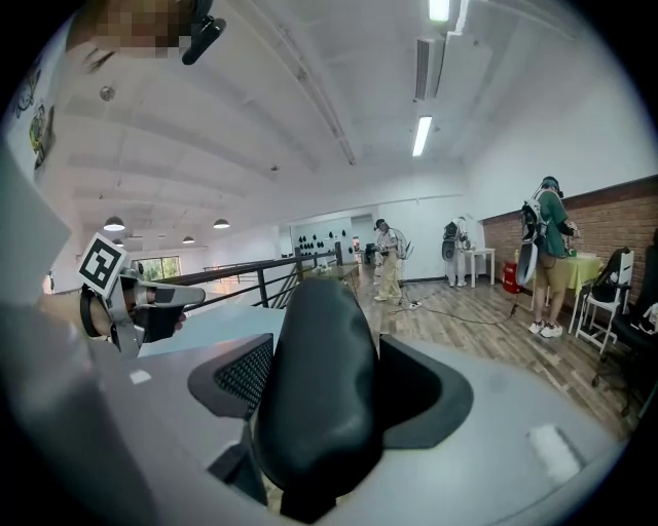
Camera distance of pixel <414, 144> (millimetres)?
2197 millimetres
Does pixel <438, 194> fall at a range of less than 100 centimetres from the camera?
no
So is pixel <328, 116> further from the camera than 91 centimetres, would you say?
yes
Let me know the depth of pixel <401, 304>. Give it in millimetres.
2446 millimetres
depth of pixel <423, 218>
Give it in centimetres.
340.5 centimetres
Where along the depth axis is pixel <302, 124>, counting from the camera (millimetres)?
2468 millimetres
